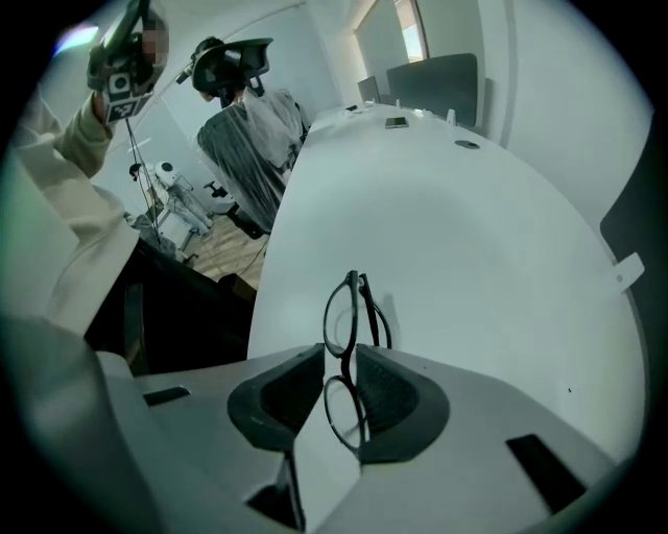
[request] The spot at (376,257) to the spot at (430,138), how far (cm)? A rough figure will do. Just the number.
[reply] 43
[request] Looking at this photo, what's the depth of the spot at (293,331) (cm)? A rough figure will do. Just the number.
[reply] 15
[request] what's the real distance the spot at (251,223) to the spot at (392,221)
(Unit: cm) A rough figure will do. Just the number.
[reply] 88
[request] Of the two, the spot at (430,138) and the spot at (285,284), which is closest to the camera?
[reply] spot at (285,284)
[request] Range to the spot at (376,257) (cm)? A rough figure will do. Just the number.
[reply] 18
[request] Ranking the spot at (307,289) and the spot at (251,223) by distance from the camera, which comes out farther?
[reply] spot at (251,223)
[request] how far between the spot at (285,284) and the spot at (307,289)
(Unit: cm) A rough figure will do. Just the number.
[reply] 3
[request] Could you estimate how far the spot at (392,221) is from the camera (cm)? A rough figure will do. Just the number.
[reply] 20
